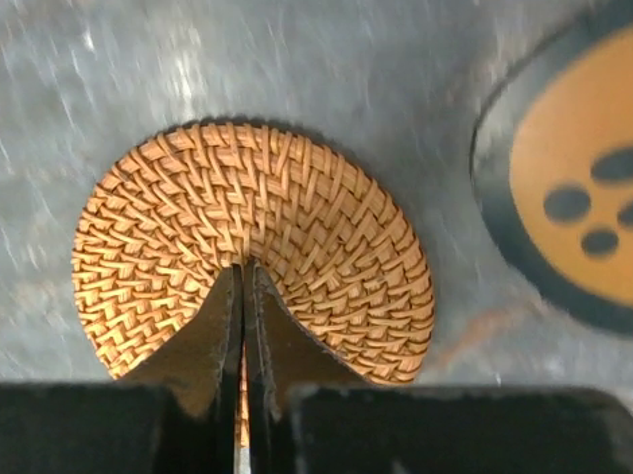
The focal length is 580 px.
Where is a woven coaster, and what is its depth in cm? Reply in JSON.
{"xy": [228, 191], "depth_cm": 14.8}
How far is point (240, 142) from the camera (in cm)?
14.3
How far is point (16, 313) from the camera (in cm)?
18.6
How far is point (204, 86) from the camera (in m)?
0.143
